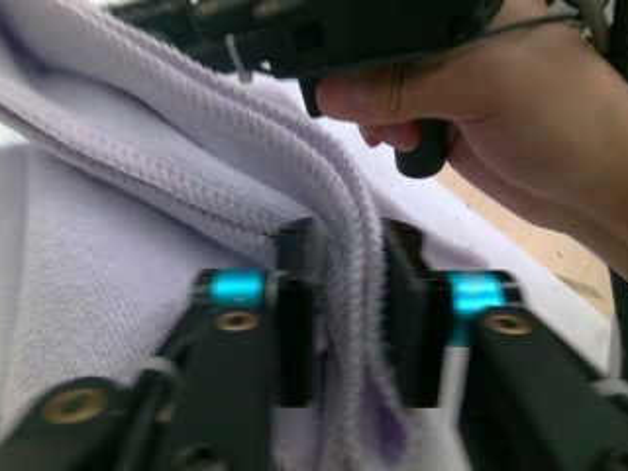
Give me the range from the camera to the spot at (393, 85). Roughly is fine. Depth: 0.14 metres.
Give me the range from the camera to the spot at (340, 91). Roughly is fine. Depth: 0.14 metres.
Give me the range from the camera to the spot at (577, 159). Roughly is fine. Depth: 0.15 metres.
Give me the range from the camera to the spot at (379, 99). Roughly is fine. Depth: 0.14 metres.
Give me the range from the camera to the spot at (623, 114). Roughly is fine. Depth: 0.14 metres.
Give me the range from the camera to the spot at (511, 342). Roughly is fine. Depth: 0.07 metres.
